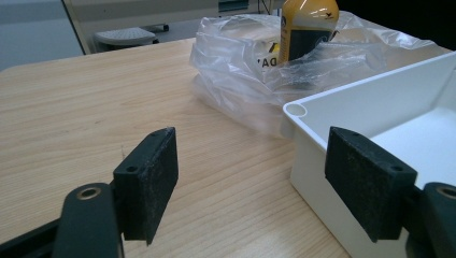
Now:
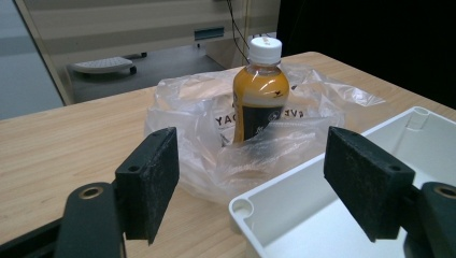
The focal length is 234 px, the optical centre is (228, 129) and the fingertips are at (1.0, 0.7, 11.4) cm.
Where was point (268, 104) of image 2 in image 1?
[318, 27]
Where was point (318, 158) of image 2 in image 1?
[368, 80]
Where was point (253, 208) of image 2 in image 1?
[306, 111]
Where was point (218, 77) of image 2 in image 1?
[258, 19]
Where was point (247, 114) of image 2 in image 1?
[295, 39]
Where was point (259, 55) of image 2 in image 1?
out of view
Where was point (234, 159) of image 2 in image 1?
[284, 75]
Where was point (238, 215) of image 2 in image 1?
[292, 115]
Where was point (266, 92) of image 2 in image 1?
[316, 15]
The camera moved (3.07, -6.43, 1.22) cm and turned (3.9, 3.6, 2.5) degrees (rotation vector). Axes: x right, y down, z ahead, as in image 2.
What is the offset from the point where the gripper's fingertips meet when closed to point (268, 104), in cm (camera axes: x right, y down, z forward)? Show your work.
In image 1: (318, 27)
Lens distortion: small
With the camera's turn undone = (318, 27) rotated by (-3.9, -3.6, -2.5) degrees = (295, 44)
Shift in y = 44 − 104 = -60 px
Pixels from centre = 44 − 129 = -85 px
Depth = (focal length × move down − pixels from centre × move ahead) ÷ shift = (234 × (-6.43) − (-85) × 1.22) ÷ (-60) = (-1504.62 − (-103.7)) ÷ (-60) = -1400.92 ÷ (-60) = 23.3 cm
Right of the camera = (x − centre x) × depth ÷ focal length = (268 − 228) × 23.3 ÷ 234 = 4.0 cm
Down from the camera = (y − centre y) × depth ÷ focal length = (104 − 129) × 23.3 ÷ 234 = -2.5 cm
From the fingertips = (right, down, depth) − fingertips = (4.0, -2.5, 23.3) − (1.0, 0.7, 11.4) = (3.0, -3.2, 11.9) cm
Would the fingertips close on that exact spot? no
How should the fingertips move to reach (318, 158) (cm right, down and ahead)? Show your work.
In image 1: (368, 80)
Lens distortion: small
With the camera's turn undone = (368, 80) rotated by (-3.9, -3.6, -2.5) degrees = (345, 92)
Shift in y = 92 − 158 = -66 px
Pixels from centre = 92 − 129 = -37 px
Depth = (focal length × move down − pixels from centre × move ahead) ÷ shift = (234 × (-6.43) − (-37) × 1.22) ÷ (-66) = (-1504.62 − (-45.14)) ÷ (-66) = -1459.48 ÷ (-66) = 22.1 cm
Right of the camera = (x − centre x) × depth ÷ focal length = (318 − 228) × 22.1 ÷ 234 = 8.5 cm
Down from the camera = (y − centre y) × depth ÷ focal length = (158 − 129) × 22.1 ÷ 234 = 2.7 cm
From the fingertips = (right, down, depth) − fingertips = (8.5, 2.7, 22.1) − (1.0, 0.7, 11.4) = (7.5, 2.0, 10.7) cm
Would the fingertips close on that exact spot? no
